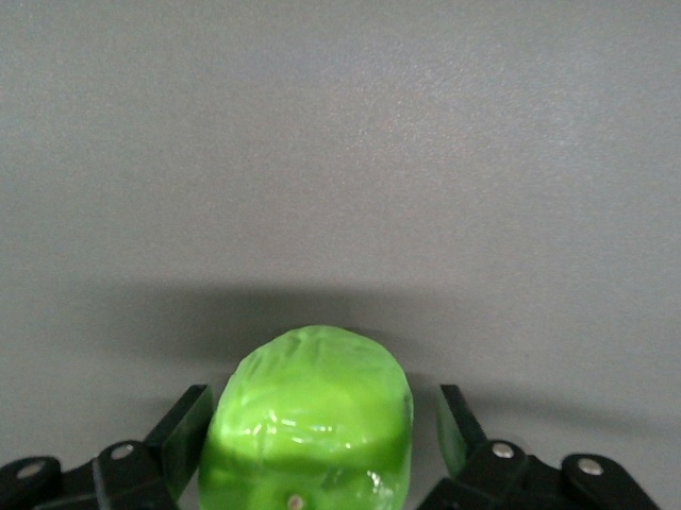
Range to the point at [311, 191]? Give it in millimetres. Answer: 163mm
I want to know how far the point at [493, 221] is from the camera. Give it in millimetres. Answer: 160mm
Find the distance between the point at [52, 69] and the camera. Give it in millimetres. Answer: 165mm
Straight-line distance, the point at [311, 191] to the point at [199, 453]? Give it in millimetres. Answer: 103mm
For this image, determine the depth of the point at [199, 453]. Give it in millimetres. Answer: 142mm
